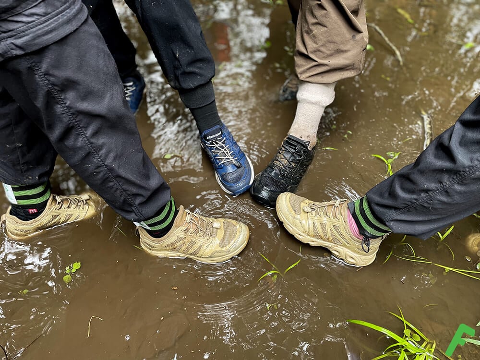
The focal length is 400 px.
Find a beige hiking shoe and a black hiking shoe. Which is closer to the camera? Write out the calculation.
Beige hiking shoe: at (198, 238), depth ≈ 95.2 cm
Black hiking shoe: at (282, 171), depth ≈ 106.5 cm
Compare the depths: 95.2 < 106.5
Answer: beige hiking shoe
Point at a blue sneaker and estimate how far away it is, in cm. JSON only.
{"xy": [227, 160], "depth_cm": 109.1}
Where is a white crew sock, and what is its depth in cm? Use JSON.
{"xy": [311, 110], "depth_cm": 104.3}
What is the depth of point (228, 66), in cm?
148.9
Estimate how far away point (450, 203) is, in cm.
75.0
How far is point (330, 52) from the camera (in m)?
0.961
